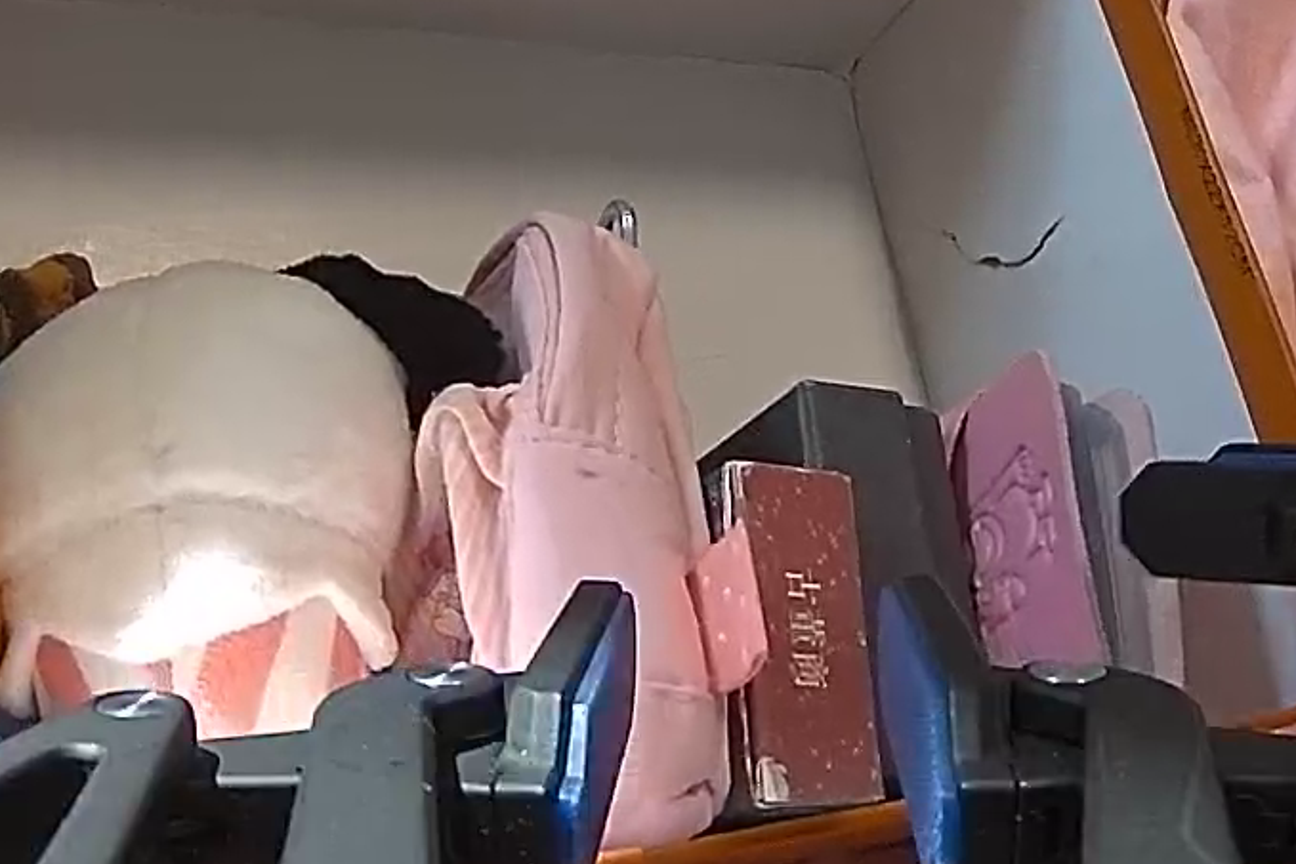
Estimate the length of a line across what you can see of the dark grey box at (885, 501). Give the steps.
True size ≈ 4.7 cm
Endpoints: (759, 412), (963, 556)
Apparent size = sqrt((963 - 759)^2 + (556 - 412)^2) = 250 px
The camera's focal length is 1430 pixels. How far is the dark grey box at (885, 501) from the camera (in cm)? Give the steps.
Depth = focal length * true size / apparent size = 1430 * 4.7 / 250 = 26.9 cm
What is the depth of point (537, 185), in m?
0.348
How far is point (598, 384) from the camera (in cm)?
22.8
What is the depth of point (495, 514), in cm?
21.7
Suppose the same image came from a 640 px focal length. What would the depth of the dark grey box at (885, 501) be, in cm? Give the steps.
Depth = focal length * true size / apparent size = 640 * 4.7 / 250 = 12.0 cm
